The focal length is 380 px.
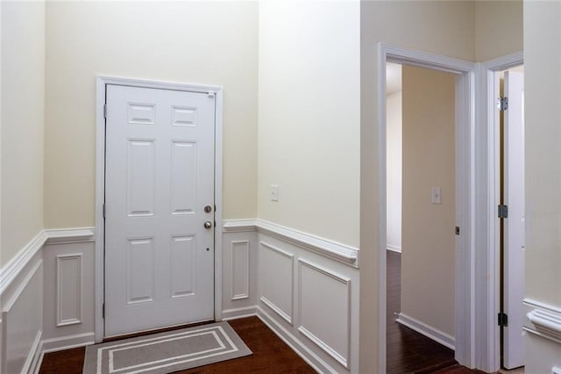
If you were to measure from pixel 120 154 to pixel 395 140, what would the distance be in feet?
15.9

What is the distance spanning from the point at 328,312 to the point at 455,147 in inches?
56.8

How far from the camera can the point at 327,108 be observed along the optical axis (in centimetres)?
240

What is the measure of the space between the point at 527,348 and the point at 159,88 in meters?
2.97

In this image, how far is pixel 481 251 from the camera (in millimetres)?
2475

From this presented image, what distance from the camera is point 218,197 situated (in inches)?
133

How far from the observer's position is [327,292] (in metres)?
2.41

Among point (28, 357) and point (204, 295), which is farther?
point (204, 295)

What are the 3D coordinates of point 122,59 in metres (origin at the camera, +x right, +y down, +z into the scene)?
(-1.28, -1.04, 3.05)

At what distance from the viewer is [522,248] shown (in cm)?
254

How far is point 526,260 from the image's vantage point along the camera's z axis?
4.11 feet

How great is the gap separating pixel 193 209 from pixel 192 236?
24cm

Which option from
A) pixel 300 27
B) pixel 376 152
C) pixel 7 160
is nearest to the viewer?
pixel 7 160

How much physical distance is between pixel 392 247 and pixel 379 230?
473 centimetres

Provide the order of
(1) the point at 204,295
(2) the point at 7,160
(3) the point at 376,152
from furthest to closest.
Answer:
(1) the point at 204,295 > (3) the point at 376,152 > (2) the point at 7,160

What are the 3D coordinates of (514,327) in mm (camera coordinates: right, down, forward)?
(1556, 928, 2490)

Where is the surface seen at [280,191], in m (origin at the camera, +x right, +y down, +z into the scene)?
(0.00, 0.04, 3.08)

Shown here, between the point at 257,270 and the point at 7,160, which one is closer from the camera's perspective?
the point at 7,160

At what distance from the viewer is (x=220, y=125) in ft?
11.0

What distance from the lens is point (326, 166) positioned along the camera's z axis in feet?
7.92

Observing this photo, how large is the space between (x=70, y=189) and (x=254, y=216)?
60.8 inches

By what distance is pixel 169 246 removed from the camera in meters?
3.21

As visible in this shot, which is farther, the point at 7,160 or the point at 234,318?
the point at 234,318
